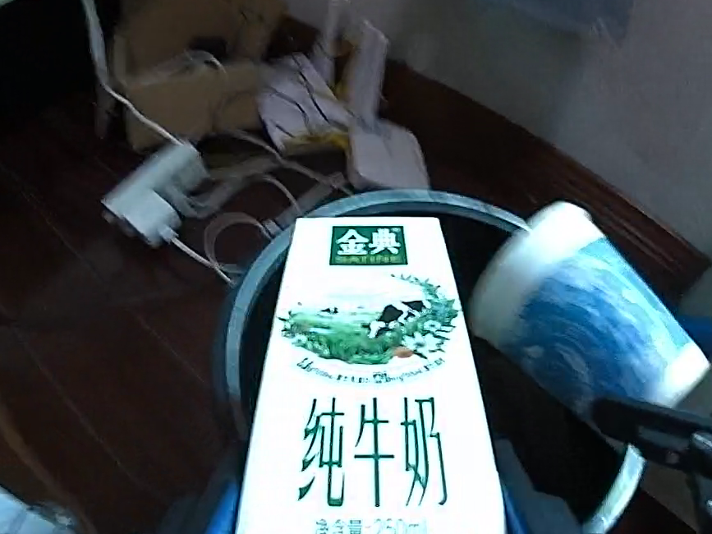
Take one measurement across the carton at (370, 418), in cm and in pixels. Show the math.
Real size ≈ 5.1 cm
Edges: (254, 420), (486, 417)
Size in pixels = √((486 - 254)² + (420 - 417)²) = 232 px
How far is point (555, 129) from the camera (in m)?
0.669
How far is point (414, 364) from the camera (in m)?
0.121
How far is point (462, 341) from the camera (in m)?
0.127
